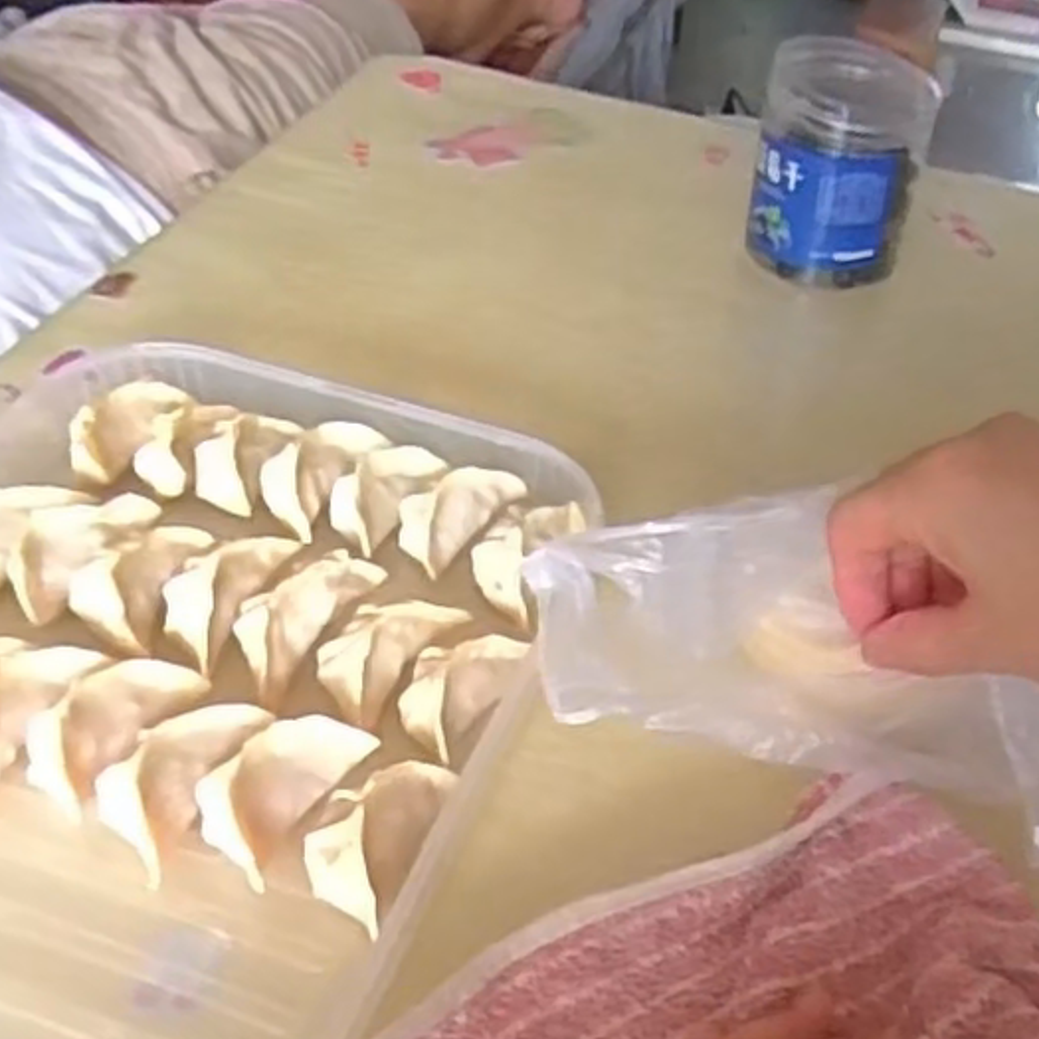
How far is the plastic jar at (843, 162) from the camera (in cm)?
63.0
